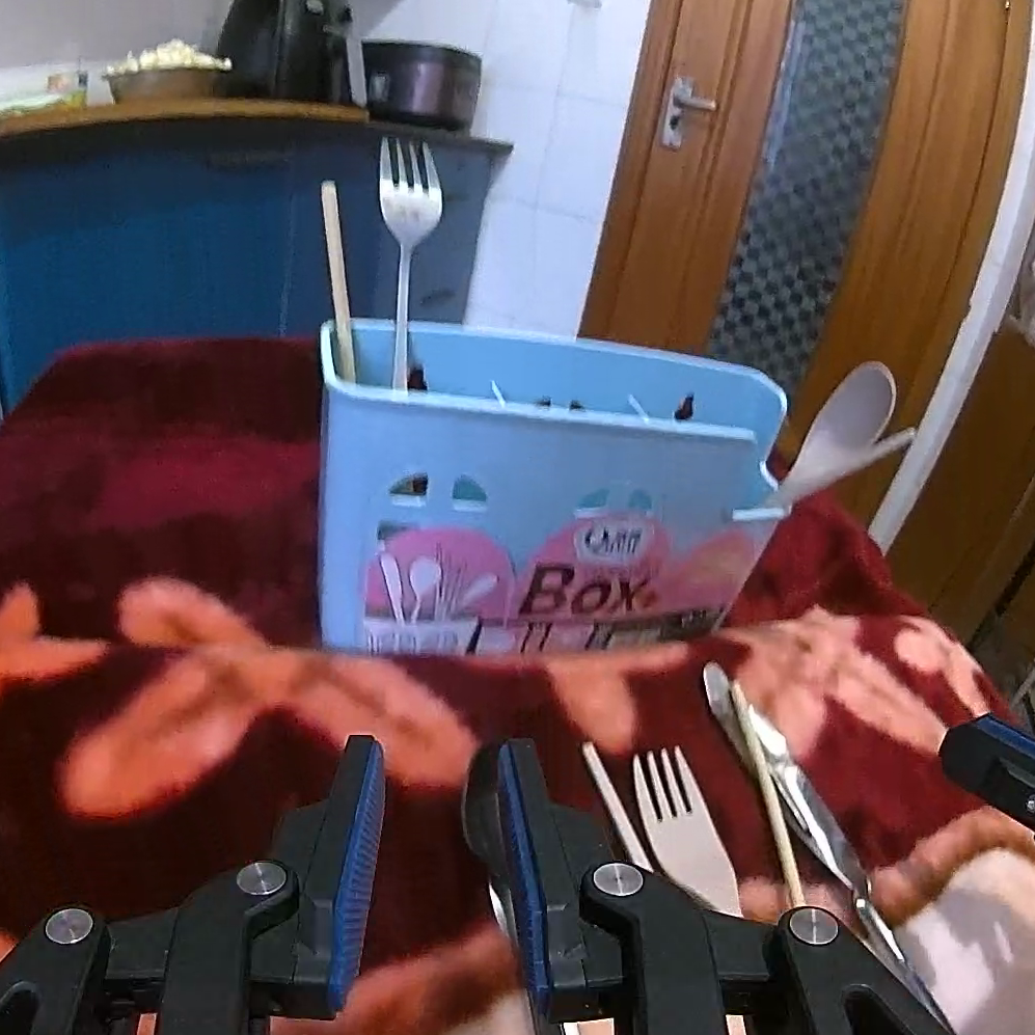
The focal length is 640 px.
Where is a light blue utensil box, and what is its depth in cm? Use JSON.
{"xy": [533, 500], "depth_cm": 20.2}
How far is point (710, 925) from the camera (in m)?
0.072
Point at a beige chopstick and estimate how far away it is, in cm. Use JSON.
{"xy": [331, 195], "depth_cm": 18.8}
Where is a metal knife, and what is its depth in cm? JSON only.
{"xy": [810, 814], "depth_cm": 19.6}
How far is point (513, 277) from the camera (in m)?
1.434
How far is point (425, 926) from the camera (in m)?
0.161
